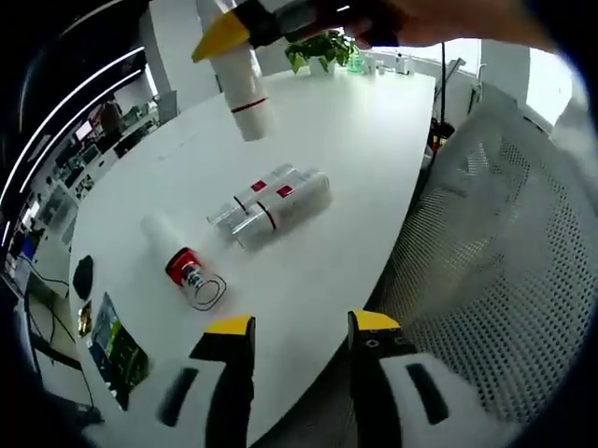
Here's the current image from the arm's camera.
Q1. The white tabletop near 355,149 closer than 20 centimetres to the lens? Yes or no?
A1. no

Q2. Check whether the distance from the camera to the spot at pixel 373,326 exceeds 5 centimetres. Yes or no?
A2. yes

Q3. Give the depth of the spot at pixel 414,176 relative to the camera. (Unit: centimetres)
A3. 24.3 centimetres

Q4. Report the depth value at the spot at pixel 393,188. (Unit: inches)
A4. 9.2 inches

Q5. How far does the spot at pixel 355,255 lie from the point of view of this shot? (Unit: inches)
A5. 7.3 inches

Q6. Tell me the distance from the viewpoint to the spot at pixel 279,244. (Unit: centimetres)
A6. 20.4 centimetres

